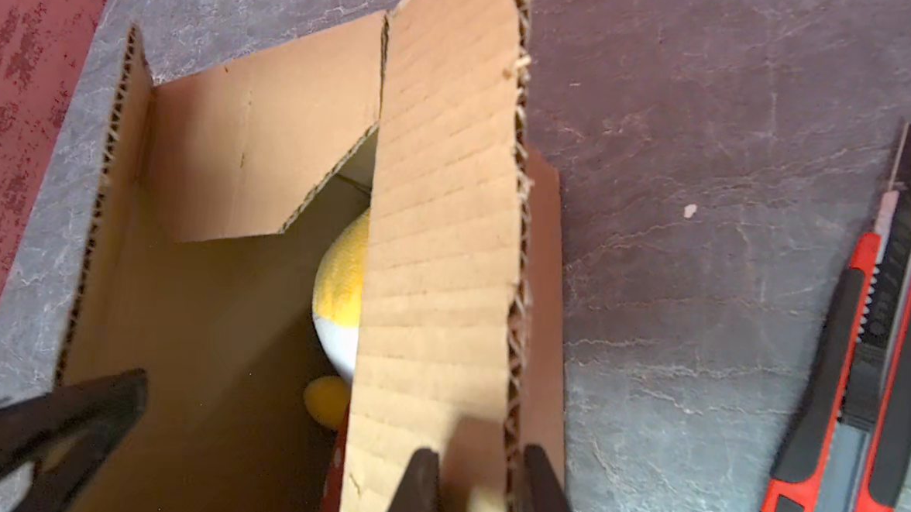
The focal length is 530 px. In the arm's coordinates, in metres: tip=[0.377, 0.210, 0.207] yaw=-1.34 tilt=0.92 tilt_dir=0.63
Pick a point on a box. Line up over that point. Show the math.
Box: pixel (379, 112)
Spot straight below the gripper: (465, 480)
Offset right in the picture ~ -0.039 m
Offset up in the picture ~ 0.088 m
Picture right, in the arm's axes = (cos(yaw), sin(yaw)) = (cos(-1.34), sin(-1.34)) = (0.229, -0.973)
Picture up, in the arm's axes = (-sin(yaw), cos(yaw)) = (0.973, 0.229)
Move = offset right * picture right + offset up * picture up = -0.039 * (0.229, -0.973) + 0.088 * (0.973, 0.229) = (0.077, 0.058) m
Target = tip + move = (0.377, 0.210) + (0.077, 0.058) = (0.454, 0.268) m
Length of the move = sqrt(0.077**2 + 0.058**2) = 0.096 m
Lined up to begin with (within 0.02 m)? 0.096 >= 0.02, so no
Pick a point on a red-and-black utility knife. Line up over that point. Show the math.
Red-and-black utility knife: pixel (838, 474)
Spot straight below the gripper: (465, 480)
Offset right in the picture ~ 0.073 m
Offset up in the picture ~ -0.016 m
Picture right, in the arm's axes = (cos(yaw), sin(yaw)) = (cos(-1.34), sin(-1.34)) = (0.229, -0.973)
Picture up, in the arm's axes = (-sin(yaw), cos(yaw)) = (0.973, 0.229)
Move = offset right * picture right + offset up * picture up = 0.073 * (0.229, -0.973) + (-0.016) * (0.973, 0.229) = (0.001, -0.075) m
Target = tip + move = (0.377, 0.210) + (0.001, -0.075) = (0.378, 0.135) m
Length of the move = sqrt(0.001**2 + (-0.075)**2) = 0.075 m
Lined up to begin with (within 0.02 m)? 0.075 >= 0.02, so no
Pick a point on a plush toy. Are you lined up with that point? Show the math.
Plush toy: pixel (332, 309)
Spot straight below the gripper: (465, 480)
Offset right in the picture ~ -0.110 m
Offset up in the picture ~ 0.046 m
Picture right, in the arm's axes = (cos(yaw), sin(yaw)) = (cos(-1.34), sin(-1.34)) = (0.229, -0.973)
Picture up, in the arm's axes = (-sin(yaw), cos(yaw)) = (0.973, 0.229)
Move = offset right * picture right + offset up * picture up = -0.110 * (0.229, -0.973) + 0.046 * (0.973, 0.229) = (0.020, 0.118) m
Target = tip + move = (0.377, 0.210) + (0.020, 0.118) = (0.397, 0.328) m
Length of the move = sqrt(0.020**2 + 0.118**2) = 0.120 m
Lined up (within 0.02 m)? 0.120 >= 0.02, so no
